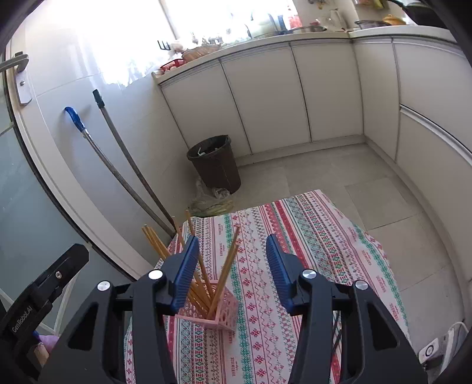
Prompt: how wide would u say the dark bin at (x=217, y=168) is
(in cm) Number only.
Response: 21.1

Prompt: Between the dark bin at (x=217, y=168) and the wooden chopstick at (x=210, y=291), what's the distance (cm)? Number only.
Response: 72.9

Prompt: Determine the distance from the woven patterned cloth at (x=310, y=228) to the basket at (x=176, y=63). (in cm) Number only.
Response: 116.0

